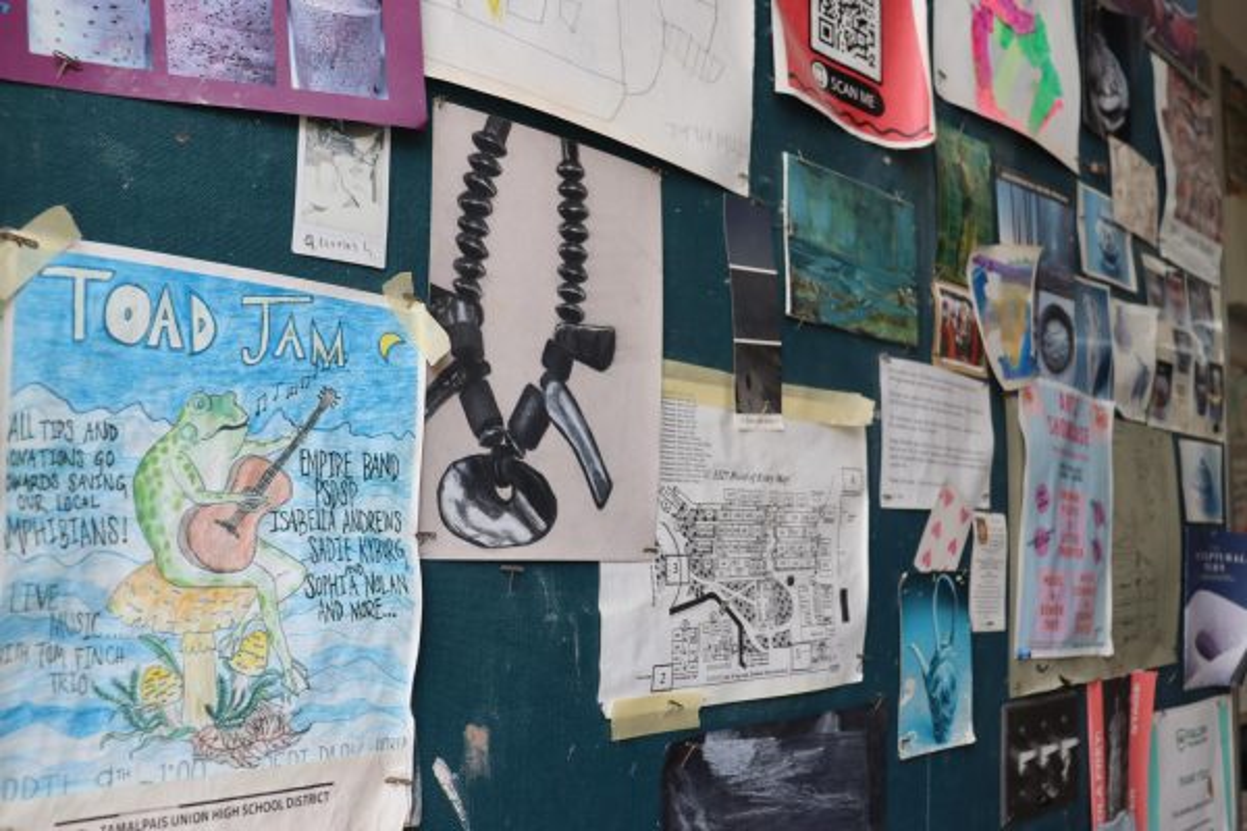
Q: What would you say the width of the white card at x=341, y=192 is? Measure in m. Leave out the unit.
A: 0.05
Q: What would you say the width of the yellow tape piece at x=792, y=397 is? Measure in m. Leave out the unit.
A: 0.02
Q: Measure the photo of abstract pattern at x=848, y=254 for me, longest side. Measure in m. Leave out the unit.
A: 0.17
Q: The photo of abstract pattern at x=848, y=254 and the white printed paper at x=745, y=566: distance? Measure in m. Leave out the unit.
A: 0.27
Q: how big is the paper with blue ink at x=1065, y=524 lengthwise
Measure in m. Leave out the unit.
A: 0.25
